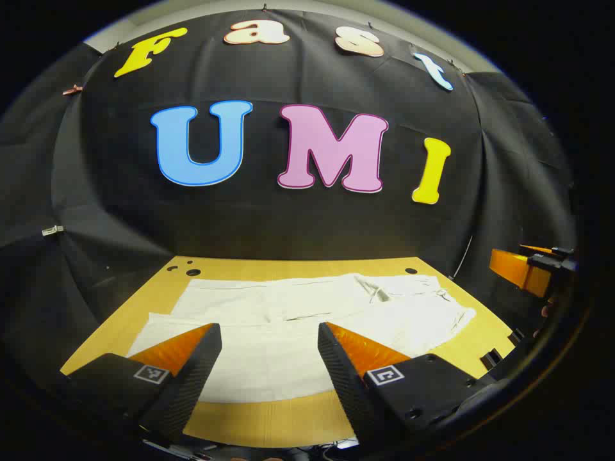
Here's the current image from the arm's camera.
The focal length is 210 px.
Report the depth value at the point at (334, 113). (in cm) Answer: 52 cm
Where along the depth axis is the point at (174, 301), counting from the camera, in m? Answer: 0.45 m
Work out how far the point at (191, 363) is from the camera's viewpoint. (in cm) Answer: 8 cm
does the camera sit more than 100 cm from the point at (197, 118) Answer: No
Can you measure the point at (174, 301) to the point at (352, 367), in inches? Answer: 22 in
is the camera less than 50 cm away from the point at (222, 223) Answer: No
